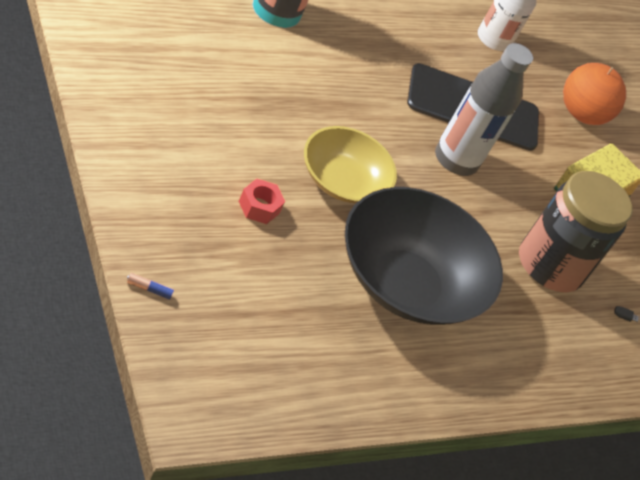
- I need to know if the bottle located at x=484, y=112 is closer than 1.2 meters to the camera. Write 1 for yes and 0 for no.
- 0
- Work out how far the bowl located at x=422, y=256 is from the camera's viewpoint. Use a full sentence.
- Relative to the camera, the bowl located at x=422, y=256 sits at a depth of 1.48 meters.
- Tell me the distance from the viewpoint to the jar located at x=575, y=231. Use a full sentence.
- The camera is separated from the jar located at x=575, y=231 by 1.44 meters.
